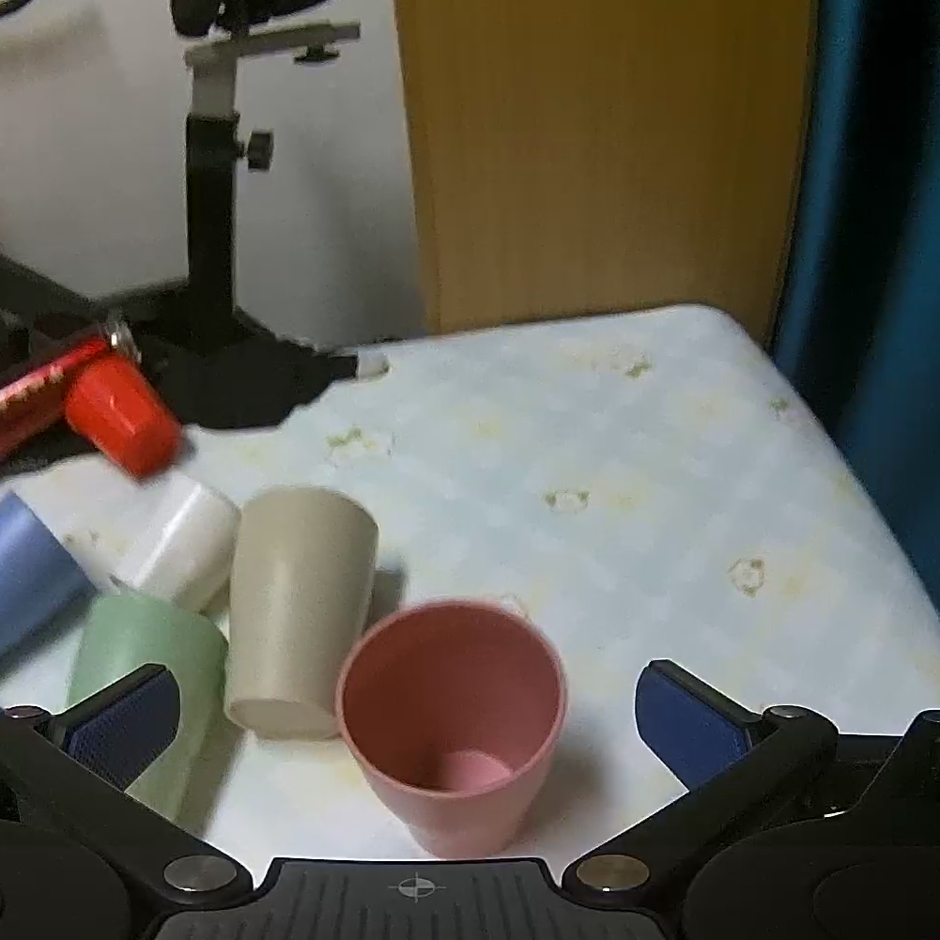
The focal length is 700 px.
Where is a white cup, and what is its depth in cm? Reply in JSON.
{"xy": [177, 561], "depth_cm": 34.7}
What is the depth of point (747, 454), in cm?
43.3
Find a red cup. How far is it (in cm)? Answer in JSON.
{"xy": [114, 408], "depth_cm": 44.8}
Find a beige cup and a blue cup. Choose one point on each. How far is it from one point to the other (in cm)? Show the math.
Beige cup: at (307, 544), depth ≈ 32.5 cm
Blue cup: at (9, 577), depth ≈ 33.7 cm
Difference in the image plane ≈ 17.7 cm
Depth difference = 33.7 - 32.5 = 1.2 cm
Total distance = √(difference in the image plane² + depth difference²) = √(17.7² + 1.2²) = 17.7 cm
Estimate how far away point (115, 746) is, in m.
0.10
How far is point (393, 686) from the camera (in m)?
0.26
